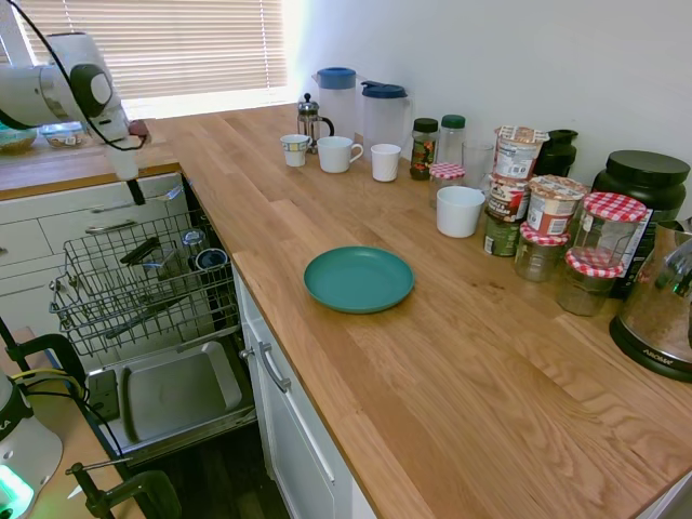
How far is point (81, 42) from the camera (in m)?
0.74
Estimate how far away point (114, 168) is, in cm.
81.5
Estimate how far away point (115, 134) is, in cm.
79.5
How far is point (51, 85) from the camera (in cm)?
68.3
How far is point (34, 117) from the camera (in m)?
0.71
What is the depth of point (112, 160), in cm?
80.8
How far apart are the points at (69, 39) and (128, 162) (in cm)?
22.1
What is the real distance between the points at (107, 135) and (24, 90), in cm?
13.8
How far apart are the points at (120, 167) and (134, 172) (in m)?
0.03
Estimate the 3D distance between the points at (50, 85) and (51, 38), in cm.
11.0
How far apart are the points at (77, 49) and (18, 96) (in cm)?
12.9
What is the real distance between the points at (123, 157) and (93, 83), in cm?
14.1
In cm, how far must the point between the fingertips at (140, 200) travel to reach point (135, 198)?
1.8
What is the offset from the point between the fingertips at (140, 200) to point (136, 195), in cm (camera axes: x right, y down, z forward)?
0.3, -0.9, -2.1
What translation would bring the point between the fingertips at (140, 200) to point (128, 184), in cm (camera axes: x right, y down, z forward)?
-0.2, -2.9, -4.9
